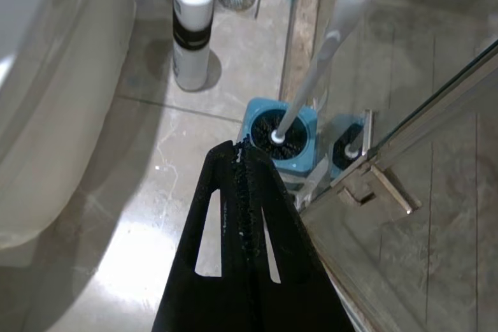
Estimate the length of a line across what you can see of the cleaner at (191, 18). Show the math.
Actual span ≈ 5.8 cm
Edges: (172, 18), (213, 18)
Span in the image = 213 - 172 = 41 px
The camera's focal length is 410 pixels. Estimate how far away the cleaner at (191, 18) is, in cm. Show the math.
Distance from the camera = focal length * actual span / span in the image = 410 * 5.8 / 41 = 58.0 cm
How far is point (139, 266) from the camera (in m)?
0.654
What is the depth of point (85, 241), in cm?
65.9
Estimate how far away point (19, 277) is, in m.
0.640
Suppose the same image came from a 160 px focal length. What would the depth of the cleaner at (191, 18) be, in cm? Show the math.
Distance from the camera = focal length * actual span / span in the image = 160 * 5.8 / 41 = 22.6 cm
